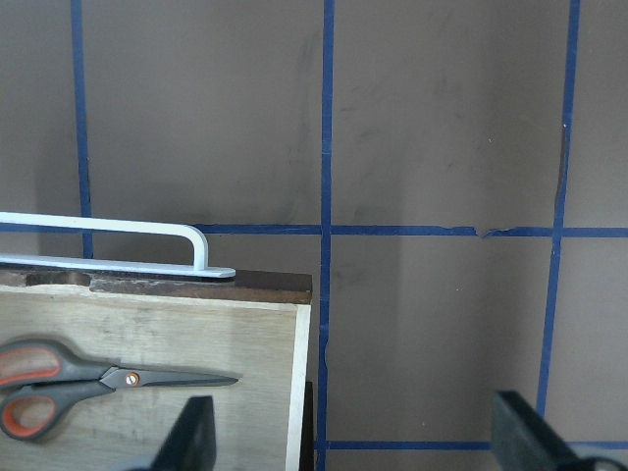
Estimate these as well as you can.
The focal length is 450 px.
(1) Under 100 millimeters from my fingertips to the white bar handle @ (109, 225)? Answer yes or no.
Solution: no
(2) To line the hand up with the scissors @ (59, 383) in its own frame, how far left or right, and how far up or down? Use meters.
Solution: left: 0.211 meters / down: 0.073 meters
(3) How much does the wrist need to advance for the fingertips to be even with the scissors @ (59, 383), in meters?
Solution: around 0.185 meters
